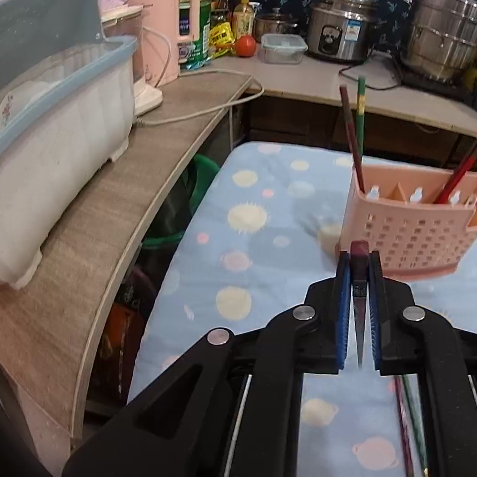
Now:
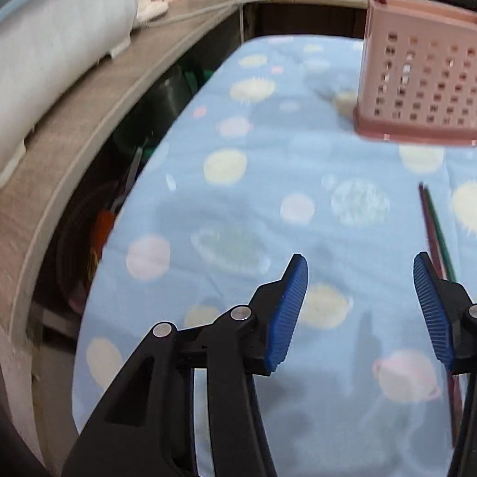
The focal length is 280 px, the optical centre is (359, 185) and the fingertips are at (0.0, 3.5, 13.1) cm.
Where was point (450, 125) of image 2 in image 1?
[416, 267]
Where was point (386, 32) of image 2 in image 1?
[366, 215]
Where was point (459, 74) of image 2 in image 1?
[425, 237]
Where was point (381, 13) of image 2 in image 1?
[362, 201]
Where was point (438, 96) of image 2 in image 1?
[406, 251]
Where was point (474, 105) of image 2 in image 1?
[437, 253]
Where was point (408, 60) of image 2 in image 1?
[383, 232]
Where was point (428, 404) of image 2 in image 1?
[391, 469]
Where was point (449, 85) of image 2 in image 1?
[416, 244]
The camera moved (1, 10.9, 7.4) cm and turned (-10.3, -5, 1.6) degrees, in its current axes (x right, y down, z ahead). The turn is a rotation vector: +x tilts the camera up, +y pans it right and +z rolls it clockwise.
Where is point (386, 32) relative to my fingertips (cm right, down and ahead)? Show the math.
In image 1: (366, 215)
Lens distortion: too large to triangulate
Estimated depth ≈ 21.4 cm
Right of the camera ≈ 2.3 cm
Down from the camera ≈ -13.1 cm
Offset = (right, down, depth) - fingertips = (2.3, -13.1, 21.4) - (0.0, 3.5, 13.1) = (2.3, -16.6, 8.3) cm
Would the fingertips close on that exact spot? no
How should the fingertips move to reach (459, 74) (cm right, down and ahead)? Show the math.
In image 1: (425, 237)
Lens distortion: too large to triangulate
Estimated depth ≈ 24.4 cm
Right of the camera ≈ 9.7 cm
Down from the camera ≈ -10.8 cm
Offset = (right, down, depth) - fingertips = (9.7, -10.8, 24.4) - (0.0, 3.5, 13.1) = (9.7, -14.3, 11.3) cm
Would the fingertips close on that exact spot? no
